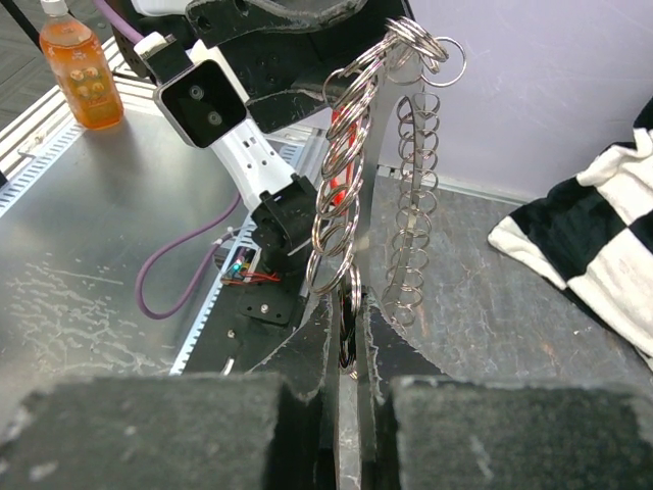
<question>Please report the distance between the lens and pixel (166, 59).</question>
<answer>25.6 centimeters</answer>
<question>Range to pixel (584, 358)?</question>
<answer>56.9 centimeters</answer>
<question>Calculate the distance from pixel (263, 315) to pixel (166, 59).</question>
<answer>38.0 centimeters</answer>
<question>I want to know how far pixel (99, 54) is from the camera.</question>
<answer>71.3 centimeters</answer>
